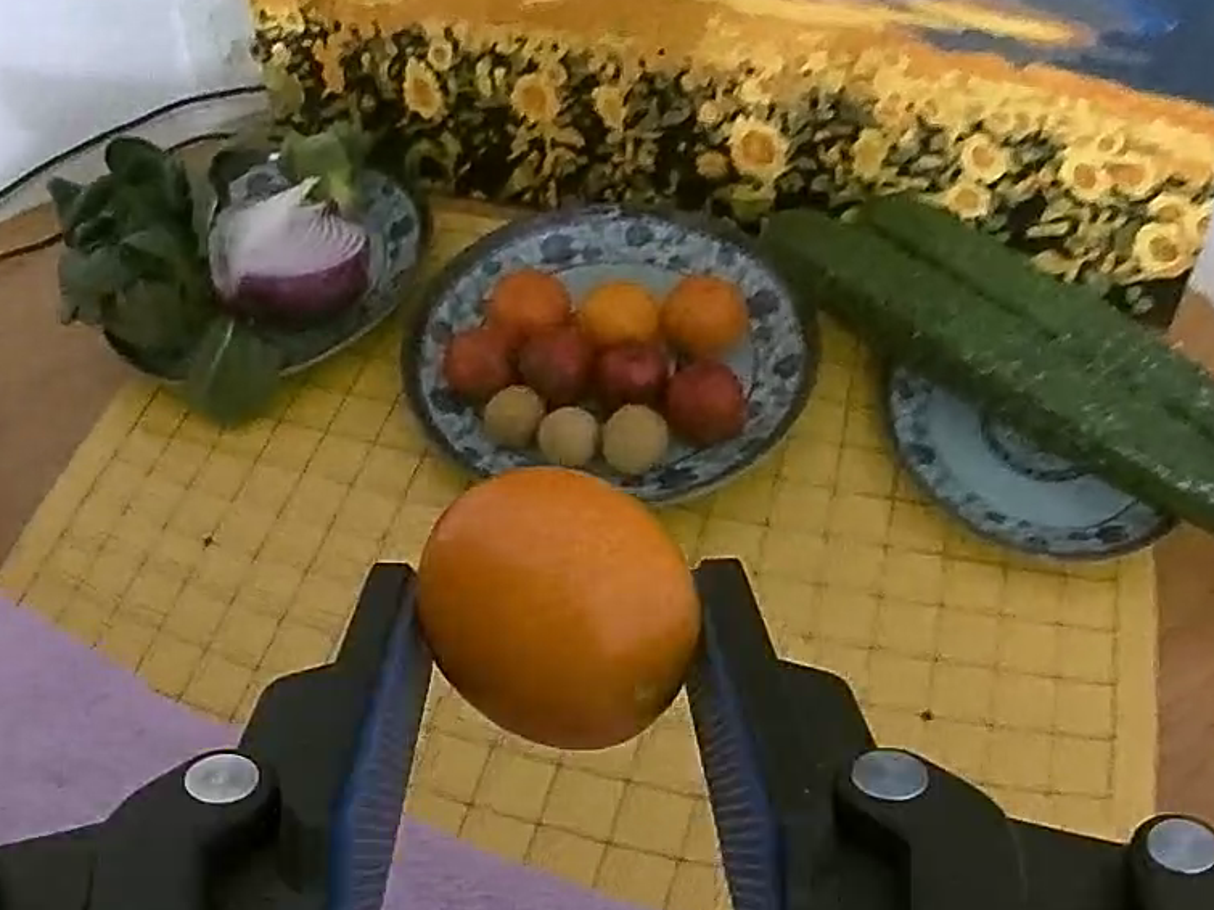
<question>Any idea how wide the orange at (555, 602) is?</question>
<answer>The orange at (555, 602): about 3.3 cm.</answer>
<question>Say how far the long green cucumber at (894, 296) is from the orange at (555, 602).</question>
<answer>30.7 cm or so.</answer>
<question>Which of these is closer to the viewer: the orange at (555, 602) or the long green cucumber at (894, 296)?</question>
<answer>The orange is the nearer one.</answer>
